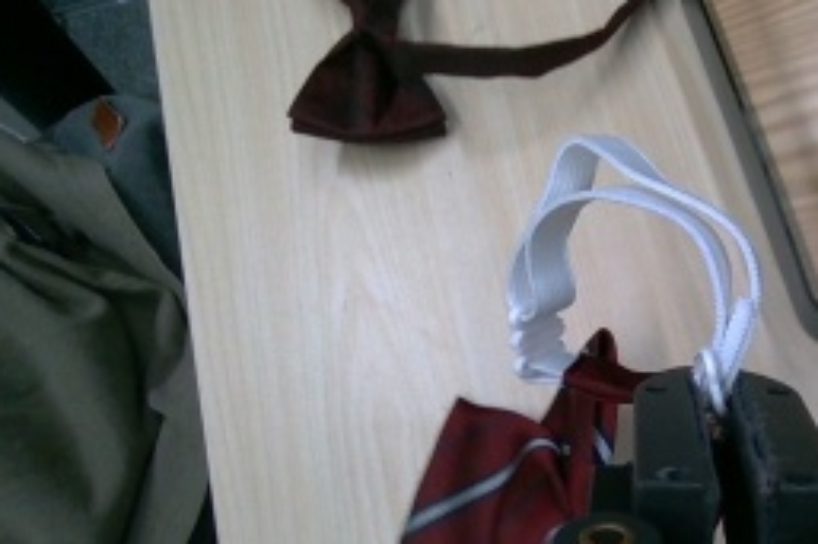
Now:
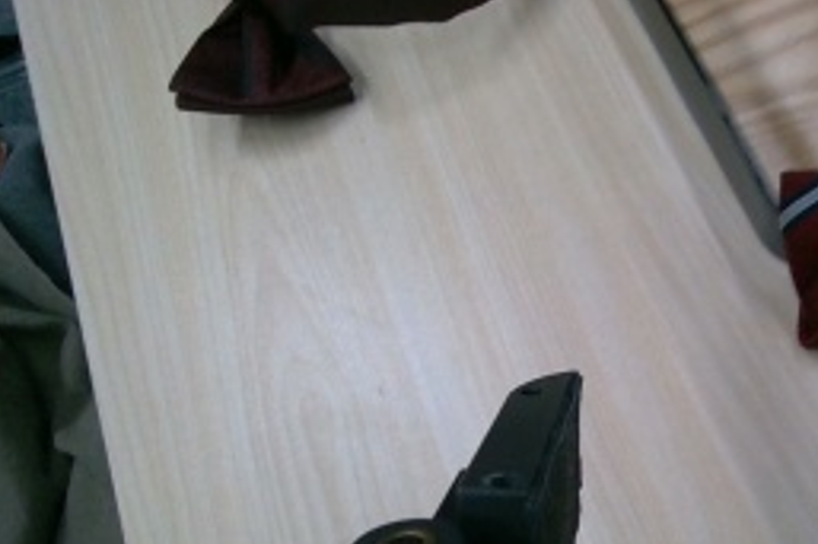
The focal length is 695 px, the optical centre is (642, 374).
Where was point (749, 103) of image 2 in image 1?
[804, 190]
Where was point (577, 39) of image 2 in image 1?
[654, 102]
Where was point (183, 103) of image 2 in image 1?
[296, 127]
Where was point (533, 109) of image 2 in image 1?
[606, 165]
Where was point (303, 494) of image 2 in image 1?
[370, 492]
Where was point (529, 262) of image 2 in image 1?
[588, 309]
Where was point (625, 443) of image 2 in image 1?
hidden
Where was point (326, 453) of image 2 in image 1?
[392, 458]
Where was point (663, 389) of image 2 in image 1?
hidden
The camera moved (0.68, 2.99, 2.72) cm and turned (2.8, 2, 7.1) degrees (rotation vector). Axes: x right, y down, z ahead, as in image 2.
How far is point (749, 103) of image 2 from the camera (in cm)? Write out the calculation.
Same point in image 1: (804, 190)
Lens distortion: small
Without the rotation = (804, 190) rotated by (-2.8, -2, -7.1) degrees = (755, 210)
Parallax in y = 210 - 103 = 107 px
Pixels from centre = 210 - 374 = -164 px
Depth = (focal length * move down - pixels from centre * move ahead) / parallax = (695 * 2.99 - (-164) * 2.72) / 107 = (2078.05 - (-446.08)) / 107 = 2524.13 / 107 = 23.6 cm
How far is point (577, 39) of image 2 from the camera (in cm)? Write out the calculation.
Same point in image 1: (654, 102)
Lens distortion: small
Without the rotation = (654, 102) rotated by (-2.8, -2, -7.1) degrees = (599, 142)
Parallax in y = 142 - 39 = 103 px
Pixels from centre = 142 - 374 = -232 px
Depth = (focal length * move down - pixels from centre * move ahead) / parallax = (695 * 2.99 - (-232) * 2.72) / 103 = (2078.05 - (-631.04)) / 103 = 2709.09 / 103 = 26.3 cm
